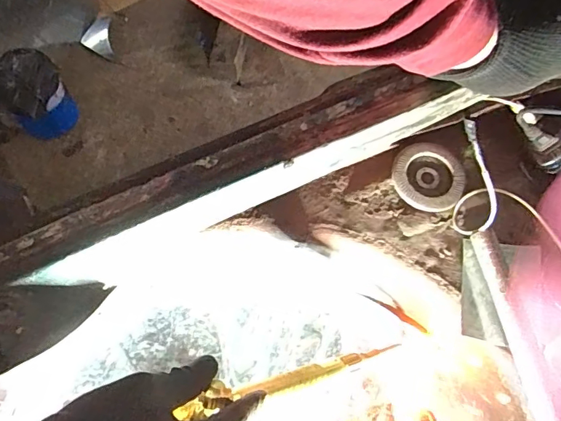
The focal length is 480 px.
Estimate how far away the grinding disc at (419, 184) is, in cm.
56.6
